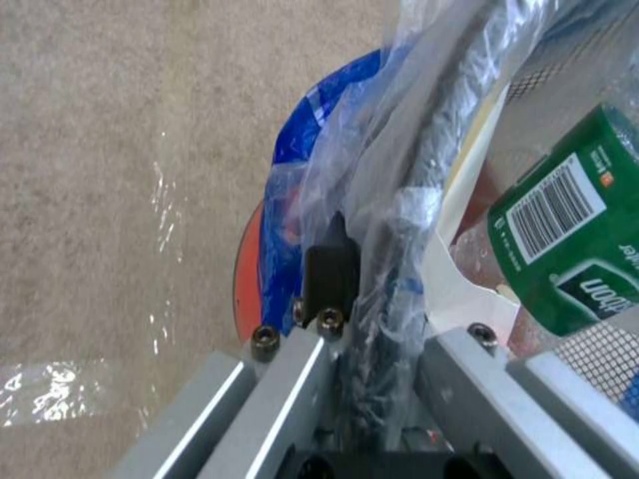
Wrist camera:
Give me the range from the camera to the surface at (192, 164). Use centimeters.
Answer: The surface at (192, 164) sits about 45.2 centimeters away.
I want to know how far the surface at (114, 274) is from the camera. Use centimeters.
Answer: 37.6 centimeters.
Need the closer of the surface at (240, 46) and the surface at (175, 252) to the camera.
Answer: It looks like the surface at (175, 252) is nearer.
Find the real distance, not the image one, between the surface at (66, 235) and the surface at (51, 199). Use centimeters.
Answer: roughly 3.7 centimeters
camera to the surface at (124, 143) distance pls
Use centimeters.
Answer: Looks like 42.2 centimeters.
